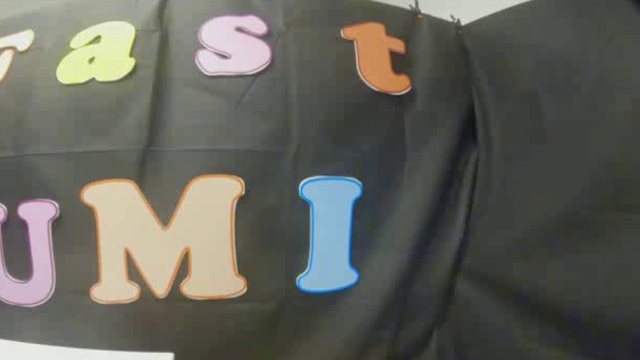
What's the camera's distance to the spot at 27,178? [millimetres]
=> roughly 567 millimetres
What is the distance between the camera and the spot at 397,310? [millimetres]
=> roughly 837 millimetres
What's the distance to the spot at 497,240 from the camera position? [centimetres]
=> roughly 80.8 centimetres
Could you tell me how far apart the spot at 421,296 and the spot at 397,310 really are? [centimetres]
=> roughly 8.7 centimetres
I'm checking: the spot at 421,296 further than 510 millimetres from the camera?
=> yes
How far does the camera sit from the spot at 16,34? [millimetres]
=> roughly 573 millimetres
